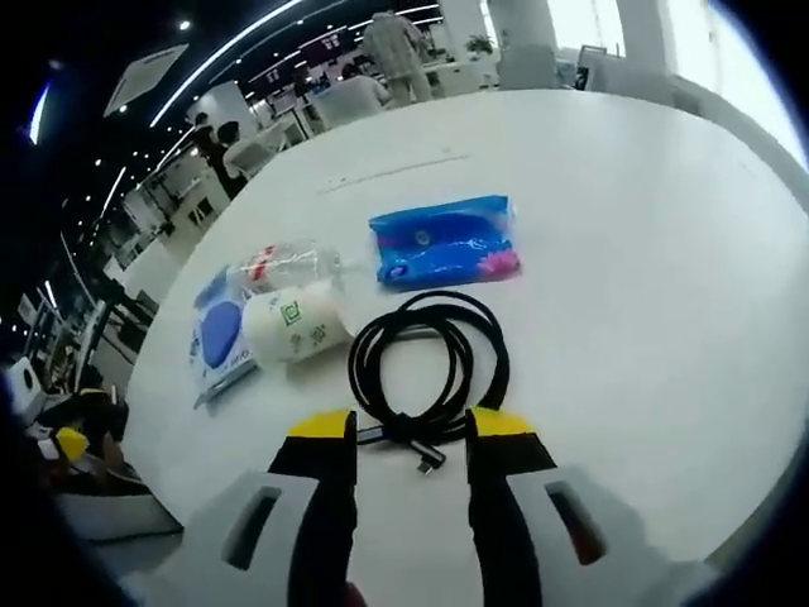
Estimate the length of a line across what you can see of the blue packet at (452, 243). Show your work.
Physical span ~ 12.2 cm
Edge pixels: (379, 256), (508, 234)
Span in pixels = sqrt((508 - 379)**2 + (256 - 234)**2) = 131 px
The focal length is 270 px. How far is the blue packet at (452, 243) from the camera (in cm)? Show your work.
Distance from the camera = focal length * physical span / span in pixels = 270 * 12.2 / 131 = 25.1 cm
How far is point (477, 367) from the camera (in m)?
0.181
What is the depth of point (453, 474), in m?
0.139
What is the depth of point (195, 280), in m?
0.441
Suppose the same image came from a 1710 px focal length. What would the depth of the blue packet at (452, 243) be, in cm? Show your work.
Distance from the camera = focal length * physical span / span in pixels = 1710 * 12.2 / 131 = 159.3 cm
